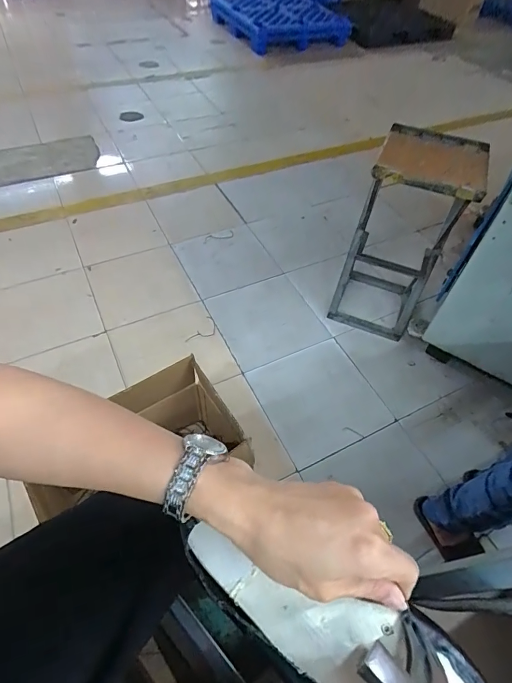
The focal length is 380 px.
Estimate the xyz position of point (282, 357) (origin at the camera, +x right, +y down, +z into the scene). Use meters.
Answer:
(0.104, 0.063, 1.474)

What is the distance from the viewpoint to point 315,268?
1.753 metres

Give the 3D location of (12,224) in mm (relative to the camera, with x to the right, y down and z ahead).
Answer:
(-1156, -553, 1800)

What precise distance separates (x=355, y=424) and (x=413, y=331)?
44.0cm

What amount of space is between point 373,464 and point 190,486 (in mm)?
1135

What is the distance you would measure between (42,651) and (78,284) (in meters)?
1.520

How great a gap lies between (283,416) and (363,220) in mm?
739

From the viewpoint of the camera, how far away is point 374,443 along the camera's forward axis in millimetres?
1269

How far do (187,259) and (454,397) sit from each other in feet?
4.145

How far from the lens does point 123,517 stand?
40.1 cm

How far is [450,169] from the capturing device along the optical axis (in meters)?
1.077

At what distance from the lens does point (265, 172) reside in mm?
2177

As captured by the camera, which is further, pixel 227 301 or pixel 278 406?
pixel 227 301

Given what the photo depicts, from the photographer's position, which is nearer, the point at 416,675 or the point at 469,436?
the point at 416,675

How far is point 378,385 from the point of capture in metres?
1.410

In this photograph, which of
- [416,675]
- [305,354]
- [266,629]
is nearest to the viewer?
[416,675]

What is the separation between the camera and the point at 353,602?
0.252 meters

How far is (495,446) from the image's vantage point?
128.4cm

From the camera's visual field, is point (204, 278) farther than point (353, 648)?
Yes

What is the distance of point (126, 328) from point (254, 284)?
58.4cm

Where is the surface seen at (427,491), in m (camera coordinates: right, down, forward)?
(0.533, 0.465, 1.177)

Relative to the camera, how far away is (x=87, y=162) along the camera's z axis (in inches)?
89.89

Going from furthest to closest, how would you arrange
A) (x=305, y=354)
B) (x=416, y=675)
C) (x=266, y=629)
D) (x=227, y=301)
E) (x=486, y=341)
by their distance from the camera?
1. (x=227, y=301)
2. (x=305, y=354)
3. (x=486, y=341)
4. (x=266, y=629)
5. (x=416, y=675)
